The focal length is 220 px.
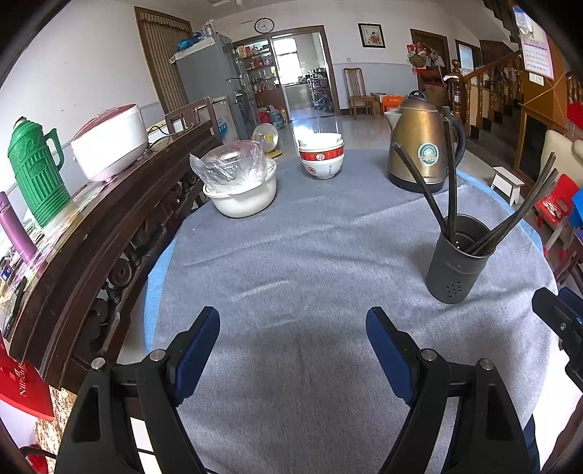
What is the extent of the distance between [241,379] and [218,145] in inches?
36.16

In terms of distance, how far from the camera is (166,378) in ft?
0.20

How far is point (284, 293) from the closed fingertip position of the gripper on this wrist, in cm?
20.7

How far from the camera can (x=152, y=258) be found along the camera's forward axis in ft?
1.52

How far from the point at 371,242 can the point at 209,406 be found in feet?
1.17

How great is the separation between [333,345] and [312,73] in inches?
189.78

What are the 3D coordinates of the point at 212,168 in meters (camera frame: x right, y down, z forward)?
(-0.163, -0.170, 0.426)

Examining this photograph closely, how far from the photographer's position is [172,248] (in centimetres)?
48.2

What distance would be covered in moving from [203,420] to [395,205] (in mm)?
513

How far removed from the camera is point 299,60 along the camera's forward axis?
3.18 m

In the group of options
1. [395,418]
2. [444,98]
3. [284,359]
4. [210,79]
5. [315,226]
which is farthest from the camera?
[444,98]

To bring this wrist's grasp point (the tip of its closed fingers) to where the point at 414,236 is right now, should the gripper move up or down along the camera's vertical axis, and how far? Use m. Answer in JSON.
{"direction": "up", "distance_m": 0.061}

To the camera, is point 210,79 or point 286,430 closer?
point 286,430

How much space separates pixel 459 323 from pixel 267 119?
4.19 meters

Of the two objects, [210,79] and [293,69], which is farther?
[293,69]

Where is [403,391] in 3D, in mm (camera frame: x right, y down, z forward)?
(40, 50, 60)

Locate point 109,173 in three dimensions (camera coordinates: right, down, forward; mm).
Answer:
(-479, -205, 421)

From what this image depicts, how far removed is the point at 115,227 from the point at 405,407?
0.56 meters

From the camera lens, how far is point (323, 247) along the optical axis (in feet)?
1.28

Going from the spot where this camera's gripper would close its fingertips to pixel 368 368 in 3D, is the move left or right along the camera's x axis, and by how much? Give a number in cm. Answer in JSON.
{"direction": "right", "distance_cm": 9.2}

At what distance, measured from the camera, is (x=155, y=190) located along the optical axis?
0.48 metres

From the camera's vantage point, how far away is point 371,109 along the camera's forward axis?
3.51m

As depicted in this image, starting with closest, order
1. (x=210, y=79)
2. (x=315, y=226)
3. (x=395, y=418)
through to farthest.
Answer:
(x=395, y=418) < (x=315, y=226) < (x=210, y=79)

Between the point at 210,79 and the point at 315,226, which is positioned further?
the point at 210,79

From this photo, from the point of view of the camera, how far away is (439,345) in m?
0.22

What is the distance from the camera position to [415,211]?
16.10 inches

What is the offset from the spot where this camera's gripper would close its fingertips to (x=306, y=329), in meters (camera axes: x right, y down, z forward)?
(0.021, 0.070, 0.155)
